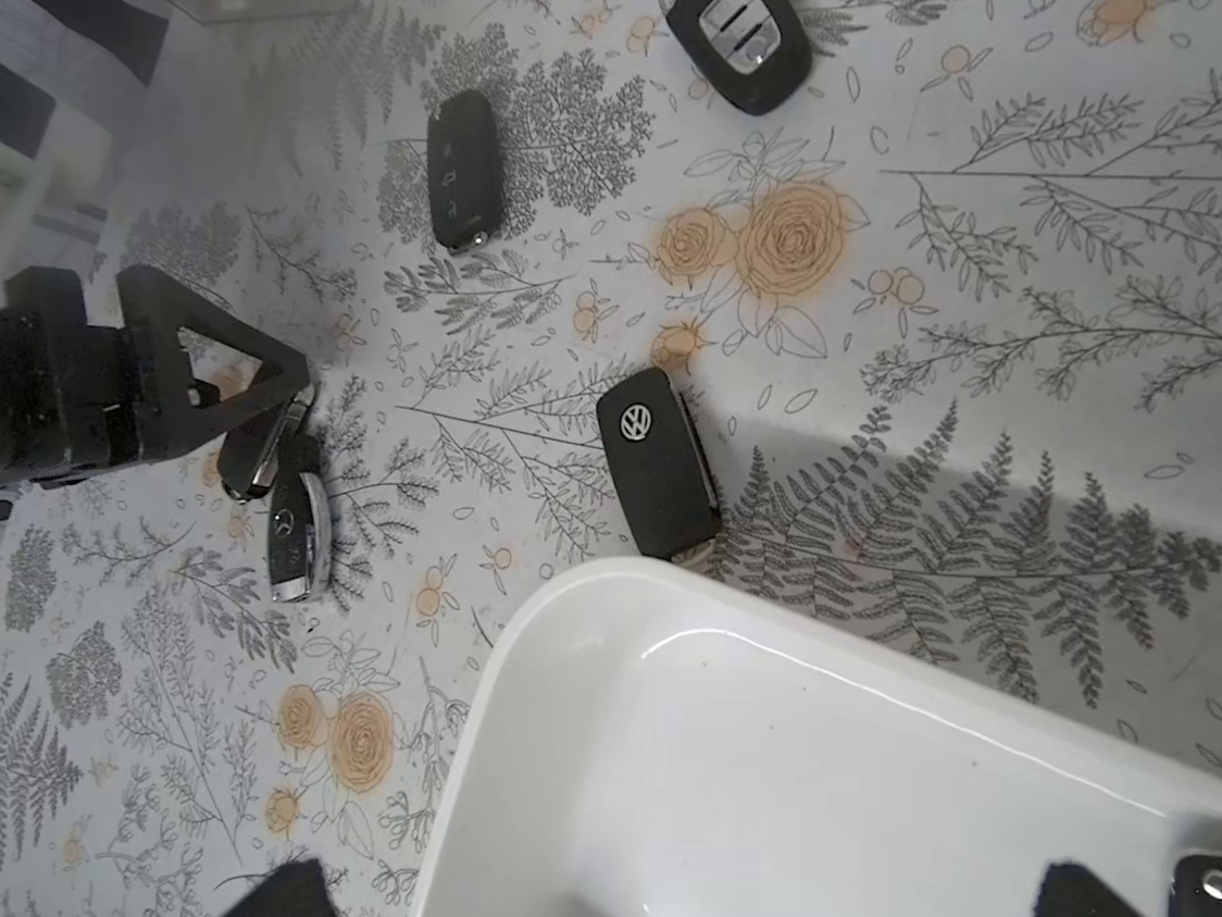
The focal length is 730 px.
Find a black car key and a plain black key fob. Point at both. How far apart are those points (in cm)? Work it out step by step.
Black car key: pixel (736, 22), depth ≈ 27.6 cm
Plain black key fob: pixel (649, 435), depth ≈ 26.1 cm
Gap in the image plane ≈ 15.0 cm
Depth gap = 27.6 - 26.1 = 1.5 cm
Distance = sqrt(gap in the image plane^2 + depth gap^2) = sqrt(15.0^2 + 1.5^2) = 15.1 cm
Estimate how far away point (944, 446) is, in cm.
23.4
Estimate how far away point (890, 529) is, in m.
0.236
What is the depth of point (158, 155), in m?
0.469
